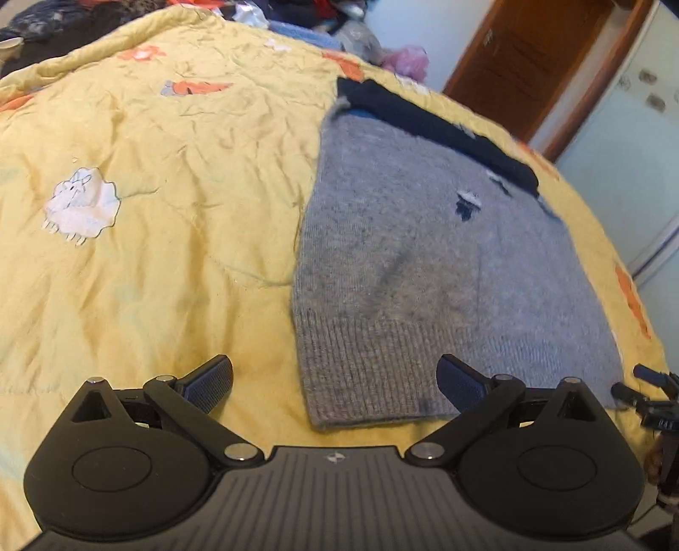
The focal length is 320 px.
- Next, the distance between the grey knit sweater @ (425, 263) and the yellow quilt @ (149, 254).
- 192 millimetres
- The point at (408, 36) to the point at (504, 43), how far?
- 755 millimetres
- Estimate the distance that separates the point at (259, 280) and the point at (247, 362).
- 52 millimetres
- Answer this for the image: the grey knit sweater @ (425, 263) closer to the camera than the yellow quilt @ (149, 254)? (yes/no)
- No
- i need the depth for the point at (150, 159)
- 208 millimetres
- How far away does the point at (504, 43) sit from the point where this was shot?
- 1609 millimetres
- Estimate the distance from the camera to the point at (408, 36).
- 1763 millimetres
